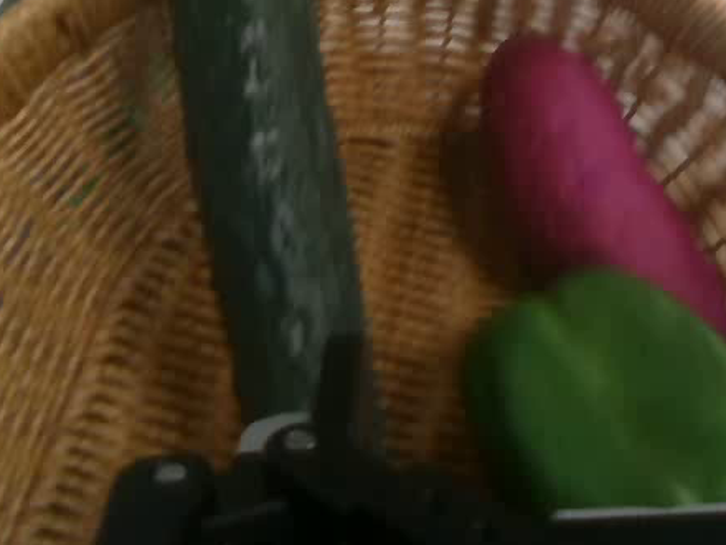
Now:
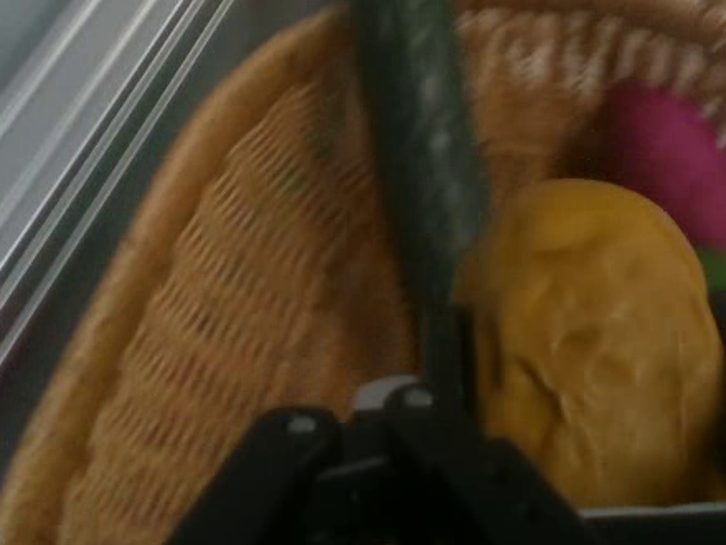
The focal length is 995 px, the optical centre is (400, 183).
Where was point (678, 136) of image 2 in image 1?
[568, 107]
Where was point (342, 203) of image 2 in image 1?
[146, 214]
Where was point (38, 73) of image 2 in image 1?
out of view
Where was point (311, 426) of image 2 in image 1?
on the gripper
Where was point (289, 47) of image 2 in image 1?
[53, 8]
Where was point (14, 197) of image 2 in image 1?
out of view
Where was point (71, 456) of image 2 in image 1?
out of view
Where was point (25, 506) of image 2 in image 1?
out of view
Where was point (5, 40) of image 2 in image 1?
out of view
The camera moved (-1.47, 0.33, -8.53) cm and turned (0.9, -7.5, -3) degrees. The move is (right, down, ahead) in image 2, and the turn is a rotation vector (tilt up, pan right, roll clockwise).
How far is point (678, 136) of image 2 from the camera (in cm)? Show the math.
In image 1: (568, 107)
Lens distortion: small
Corrected for the turn = (568, 107) rotated by (-0.9, 7.5, 3) degrees = (709, 133)
Parallax in x = 709 - 678 = 31 px
Pixels from centre = 709 - 400 = 309 px
Depth = (focal length · move right - pixels from centre · move ahead) / parallax = (995 · (-1.47) - 309 · (-8.53)) / 31 = (-1462.65 - (-2635.77)) / 31 = 1173.12 / 31 = 37.8 cm
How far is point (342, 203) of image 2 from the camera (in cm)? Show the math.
In image 1: (146, 214)
Lens distortion: small
Corrected for the turn = (146, 214) rotated by (-0.9, 7.5, 3) degrees = (279, 219)
Parallax in x = 279 - 342 = -63 px
Pixels from centre = 279 - 400 = -121 px
Depth = (focal length · move right - pixels from centre · move ahead) / parallax = (995 · (-1.47) - (-121) · (-8.53)) / (-63) = (-1462.65 - 1032.13) / (-63) = -2494.78 / (-63) = 39.6 cm
